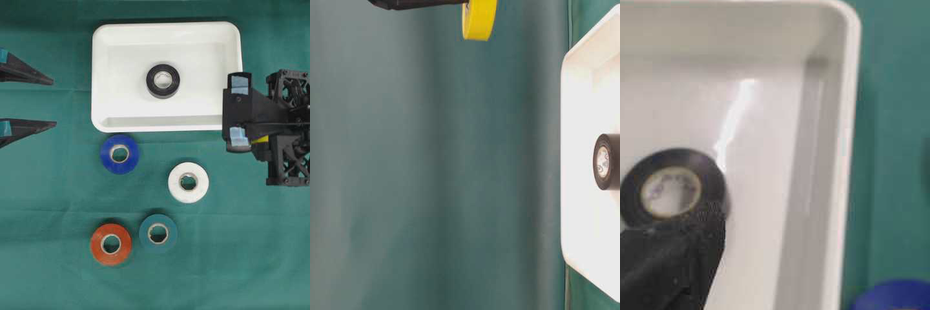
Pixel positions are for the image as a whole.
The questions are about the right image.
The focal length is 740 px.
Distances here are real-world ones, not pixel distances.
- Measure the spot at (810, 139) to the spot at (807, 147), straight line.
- ~7 millimetres
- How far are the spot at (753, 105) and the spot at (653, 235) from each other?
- ~406 millimetres
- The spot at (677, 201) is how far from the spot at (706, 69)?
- ~116 millimetres
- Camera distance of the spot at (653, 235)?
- ~121 millimetres
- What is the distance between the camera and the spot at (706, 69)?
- ~550 millimetres
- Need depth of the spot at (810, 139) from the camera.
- ~501 millimetres
